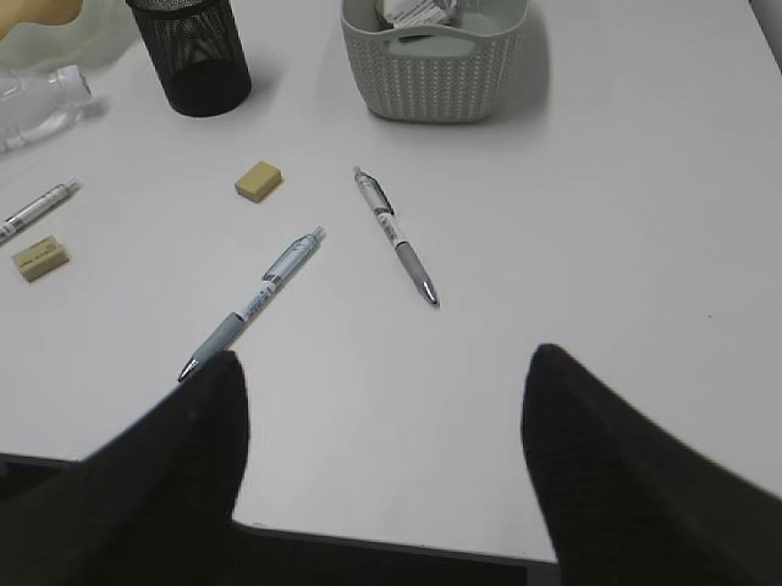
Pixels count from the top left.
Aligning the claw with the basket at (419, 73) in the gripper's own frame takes 3.2 cm right and 1.9 cm up.
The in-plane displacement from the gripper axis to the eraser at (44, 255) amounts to 23.9 cm left and 9.5 cm down.
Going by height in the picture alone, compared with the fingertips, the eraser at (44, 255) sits higher.
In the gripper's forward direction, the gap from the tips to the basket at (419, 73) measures 38.8 cm.
